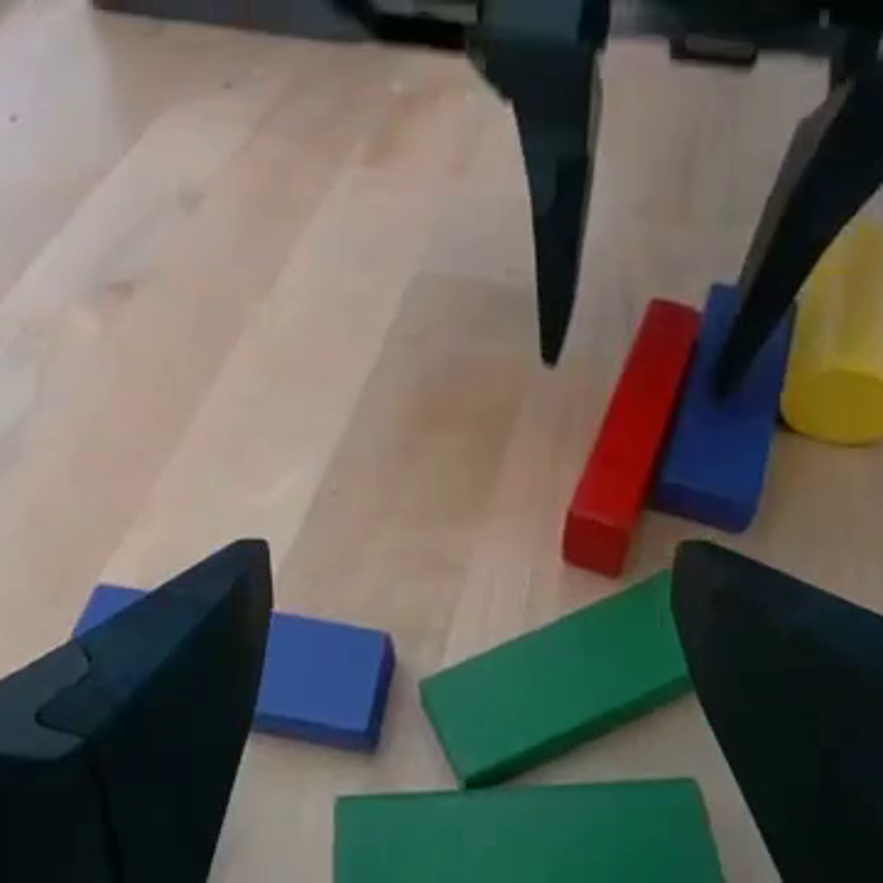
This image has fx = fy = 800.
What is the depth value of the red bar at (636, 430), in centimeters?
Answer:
It's 20 centimeters away.
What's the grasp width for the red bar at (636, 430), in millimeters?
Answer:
Around 15 millimeters across.
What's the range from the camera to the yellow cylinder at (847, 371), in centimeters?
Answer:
About 20 centimeters.
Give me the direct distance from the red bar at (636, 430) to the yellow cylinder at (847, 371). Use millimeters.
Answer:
Looks like 56 millimeters.
